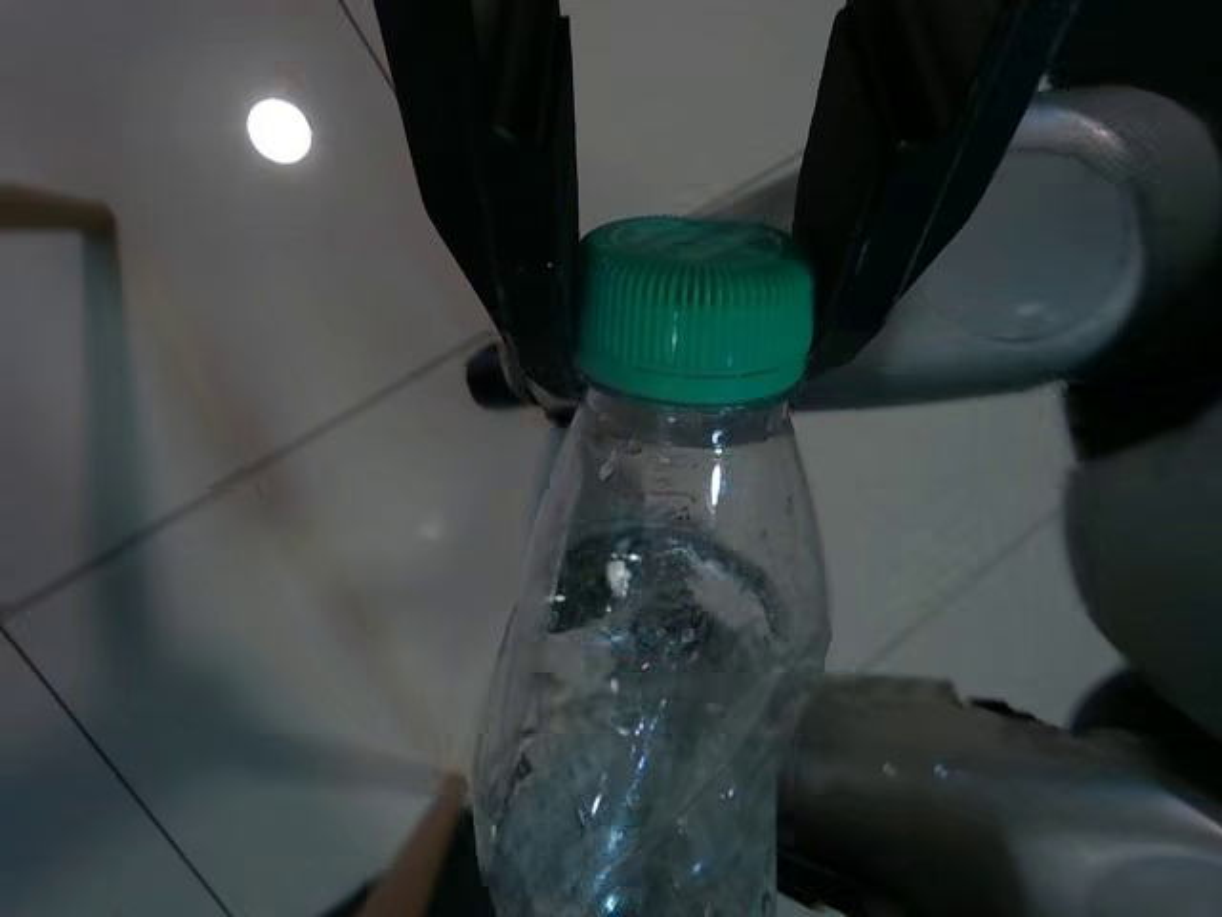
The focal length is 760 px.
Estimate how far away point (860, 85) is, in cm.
7.6
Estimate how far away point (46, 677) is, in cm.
64.0
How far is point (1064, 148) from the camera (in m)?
0.195
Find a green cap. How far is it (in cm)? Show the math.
Location: (697, 306)
Edges: (583, 306), (812, 318)
Size in the image = √((812 − 583)² + (318 − 306)²) = 229 px
Real size ≈ 2.6 cm
Distance = focal length × real size ÷ size in the image = 760 × 2.6 ÷ 229 = 8.6 cm
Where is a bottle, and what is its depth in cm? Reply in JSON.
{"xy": [690, 392], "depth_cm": 8.4}
